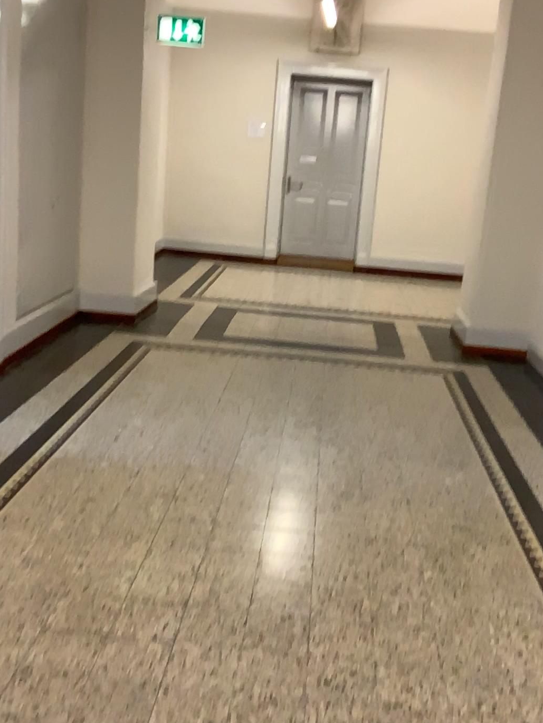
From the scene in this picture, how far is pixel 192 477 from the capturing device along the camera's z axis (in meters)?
3.81

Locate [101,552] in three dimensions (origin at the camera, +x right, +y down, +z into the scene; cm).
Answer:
(-61, 68, 309)

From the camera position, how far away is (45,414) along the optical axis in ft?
14.6

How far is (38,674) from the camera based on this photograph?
241cm

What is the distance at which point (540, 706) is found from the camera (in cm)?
242

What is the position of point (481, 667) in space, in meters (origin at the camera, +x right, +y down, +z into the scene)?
(0.63, 0.92, 2.58)

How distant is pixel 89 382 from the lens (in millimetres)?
4991

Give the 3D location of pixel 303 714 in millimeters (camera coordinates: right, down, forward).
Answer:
(86, 946, 2329)

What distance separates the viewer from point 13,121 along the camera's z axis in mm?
4845

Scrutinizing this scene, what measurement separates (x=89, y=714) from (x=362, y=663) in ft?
2.63

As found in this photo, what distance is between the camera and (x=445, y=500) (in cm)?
376

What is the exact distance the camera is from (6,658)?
247cm

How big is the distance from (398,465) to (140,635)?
6.03 feet

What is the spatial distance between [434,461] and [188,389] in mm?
1555

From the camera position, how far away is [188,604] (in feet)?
9.21
